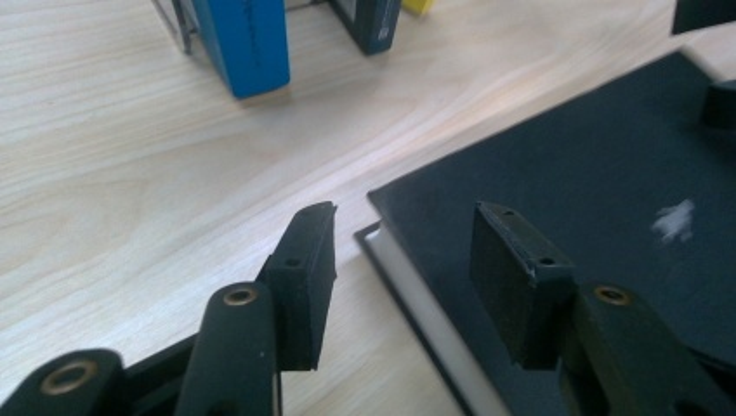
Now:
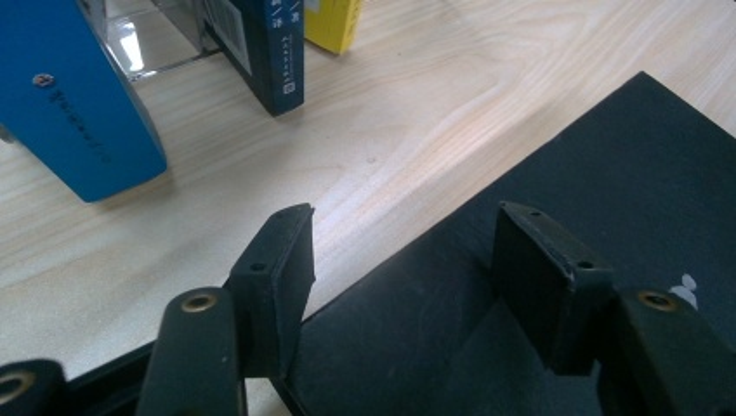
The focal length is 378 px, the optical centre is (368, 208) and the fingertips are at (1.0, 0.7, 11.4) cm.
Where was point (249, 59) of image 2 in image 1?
[355, 5]
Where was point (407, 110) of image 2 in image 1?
[472, 65]
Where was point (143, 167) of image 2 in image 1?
[276, 76]
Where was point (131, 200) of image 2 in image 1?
[261, 102]
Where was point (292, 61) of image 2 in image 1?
[391, 9]
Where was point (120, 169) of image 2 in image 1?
[263, 74]
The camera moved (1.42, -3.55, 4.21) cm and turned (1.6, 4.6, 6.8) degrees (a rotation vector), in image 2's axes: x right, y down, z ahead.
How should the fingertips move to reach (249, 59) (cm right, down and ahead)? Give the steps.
Same point in image 1: (355, 5)
Lens distortion: small
Without the rotation = (355, 5) rotated by (-1.6, -4.6, -6.8) degrees = (302, 21)
Disparity in x = 302 - 249 = 53 px
Pixels from centre = 302 - 368 = -66 px
Depth = (focal length * move right - pixels from centre * move ahead) / disparity = (378 * 1.42 - (-66) * 4.21) / 53 = (536.76 - (-277.86)) / 53 = 814.62 / 53 = 15.4 cm
Right of the camera = (x - centre x) * depth / focal length = (249 - 368) * 15.4 / 378 = -4.8 cm
Down from the camera = (y - centre y) * depth / focal length = (59 - 208) * 15.4 / 378 = -6.1 cm
From the fingertips = (right, down, depth) - fingertips = (-4.8, -6.1, 15.4) - (1.0, 0.7, 11.4) = (-5.8, -6.8, 4.0) cm
Would closing now pinch that exact spot? no
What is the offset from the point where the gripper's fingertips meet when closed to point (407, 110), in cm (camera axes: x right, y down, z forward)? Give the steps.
Same point in image 1: (472, 65)
Lens distortion: small
Without the rotation = (472, 65) rotated by (-1.6, -4.6, -6.8) degrees = (423, 70)
Disparity in y = 70 - 110 = -40 px
Pixels from centre = 70 - 208 = -138 px
Depth = (focal length * move down - pixels from centre * move ahead) / disparity = (378 * (-3.55) - (-138) * 4.21) / (-40) = (-1341.9 - (-580.98)) / (-40) = -760.92 / (-40) = 19.0 cm
Right of the camera = (x - centre x) * depth / focal length = (407 - 368) * 19.0 / 378 = 2.0 cm
Down from the camera = (y - centre y) * depth / focal length = (110 - 208) * 19.0 / 378 = -4.9 cm
From the fingertips = (right, down, depth) - fingertips = (2.0, -4.9, 19.0) - (1.0, 0.7, 11.4) = (1.0, -5.6, 7.6) cm
Would closing now pinch that exact spot? no
